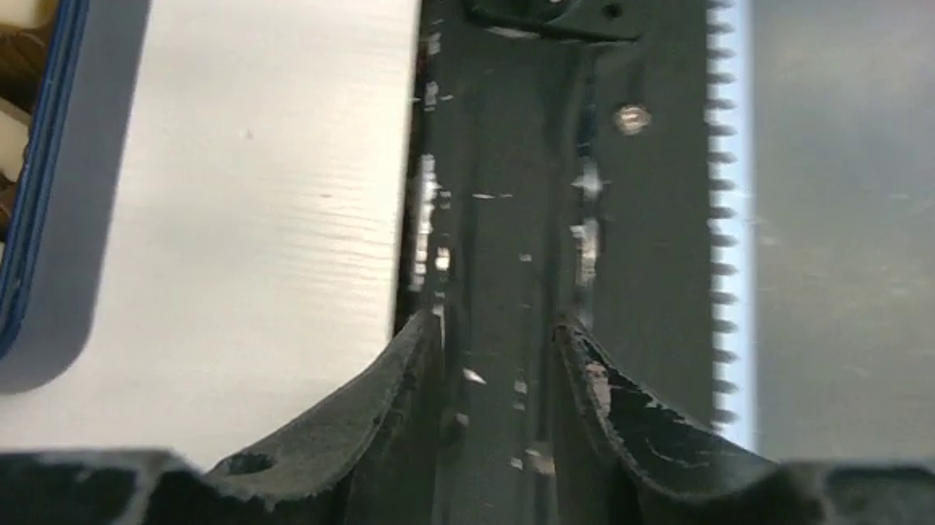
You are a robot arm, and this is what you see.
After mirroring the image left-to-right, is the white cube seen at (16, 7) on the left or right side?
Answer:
Right
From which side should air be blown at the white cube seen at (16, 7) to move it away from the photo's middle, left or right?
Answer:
Right
